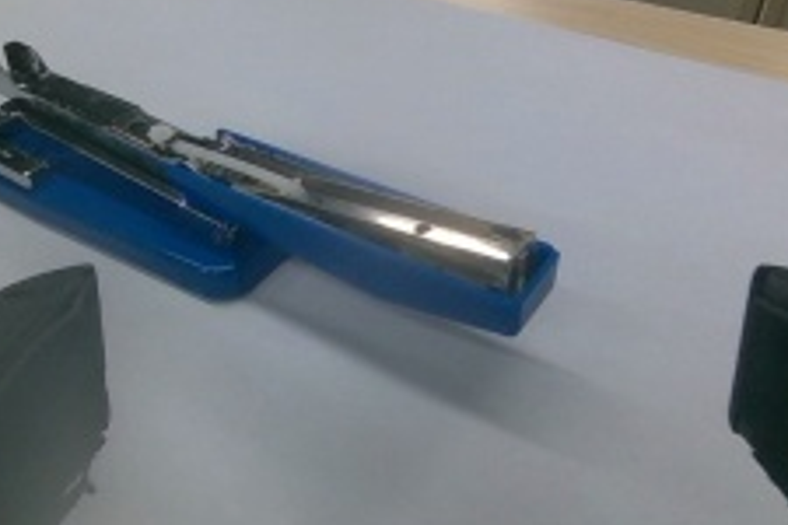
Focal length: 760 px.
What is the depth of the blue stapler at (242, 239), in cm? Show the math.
Actual span ≈ 4.7 cm
Edges: (220, 299), (276, 148)
Span in the image = √((276 - 220)² + (299 - 148)²) = 161 px
Distance from the camera = focal length · actual span / span in the image = 760 · 4.7 / 161 = 22.2 cm
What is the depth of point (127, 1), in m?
0.395
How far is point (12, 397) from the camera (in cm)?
7.1
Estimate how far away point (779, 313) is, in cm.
7.7
